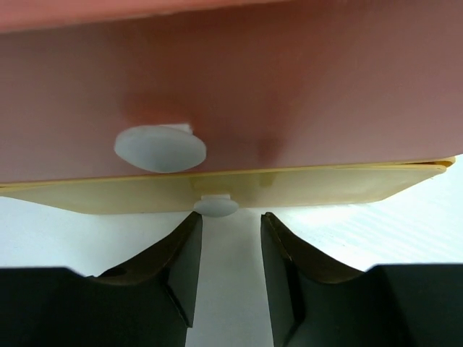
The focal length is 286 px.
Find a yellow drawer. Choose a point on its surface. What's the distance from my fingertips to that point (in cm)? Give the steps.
Where the fingertips would meet: at (231, 218), depth ≈ 14.9 cm
Yellow drawer: at (303, 183), depth ≈ 12.5 cm
Ahead = object depth − fingertip depth = 12.5 − 14.9 = -2.4 cm
Right of the fingertips ≈ 3.2 cm
Down from the fingertips ≈ -1.9 cm
Total distance = √(ahead² + right² + down²) = √((-2.4)² + 3.2² + (-1.9)²) = 4.4 cm
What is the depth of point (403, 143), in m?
0.09
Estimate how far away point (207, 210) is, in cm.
14.4
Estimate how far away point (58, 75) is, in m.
0.05
